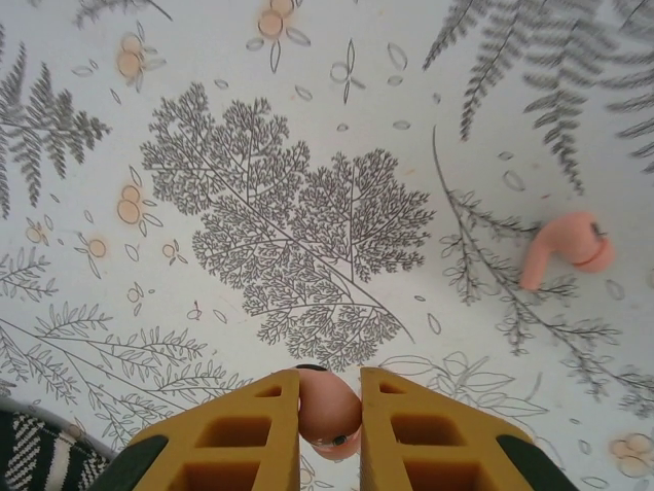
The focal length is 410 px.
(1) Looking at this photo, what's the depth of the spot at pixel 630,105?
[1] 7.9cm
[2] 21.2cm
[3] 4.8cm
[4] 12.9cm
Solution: [4]
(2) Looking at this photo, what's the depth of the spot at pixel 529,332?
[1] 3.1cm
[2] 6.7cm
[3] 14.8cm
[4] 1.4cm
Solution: [3]
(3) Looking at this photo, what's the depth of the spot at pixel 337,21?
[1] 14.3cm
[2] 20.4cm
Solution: [1]
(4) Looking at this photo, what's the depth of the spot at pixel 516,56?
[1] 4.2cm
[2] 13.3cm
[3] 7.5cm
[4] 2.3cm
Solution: [2]
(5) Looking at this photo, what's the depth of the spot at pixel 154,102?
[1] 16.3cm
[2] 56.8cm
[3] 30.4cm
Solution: [1]
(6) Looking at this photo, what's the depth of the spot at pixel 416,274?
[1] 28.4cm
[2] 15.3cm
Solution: [2]
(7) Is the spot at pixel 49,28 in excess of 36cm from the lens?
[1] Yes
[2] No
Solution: [2]
